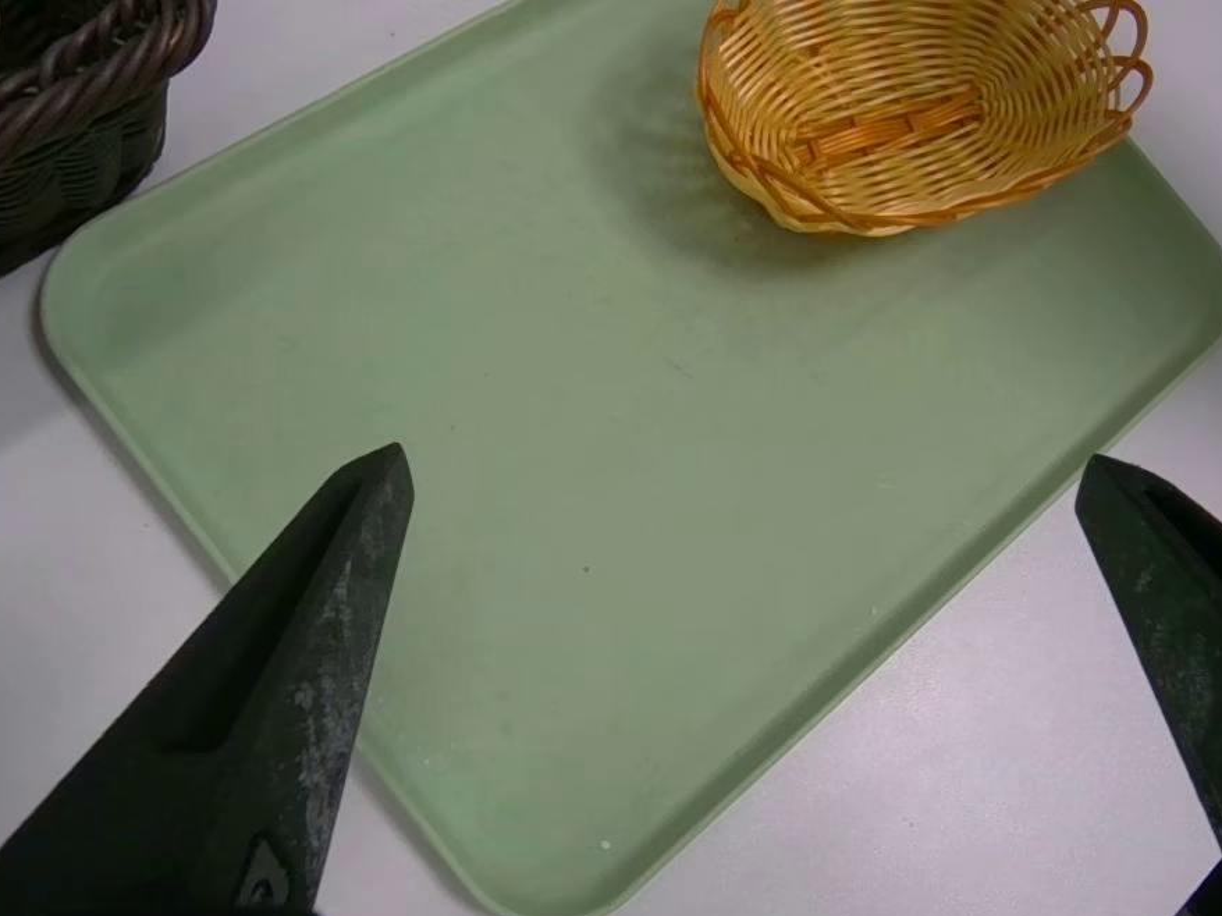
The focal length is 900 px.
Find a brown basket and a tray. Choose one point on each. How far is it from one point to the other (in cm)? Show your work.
Brown basket: pixel (905, 113), depth ≈ 34.9 cm
Tray: pixel (738, 419), depth ≈ 32.2 cm
Difference in the image plane ≈ 14.0 cm
Depth difference = 34.9 - 32.2 = 2.7 cm
Distance = √(difference in the image plane² + depth difference²) = √(14.0² + 2.7²) = 14.3 cm
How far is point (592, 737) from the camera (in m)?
0.288
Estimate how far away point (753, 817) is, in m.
0.296
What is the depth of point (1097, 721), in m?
0.328
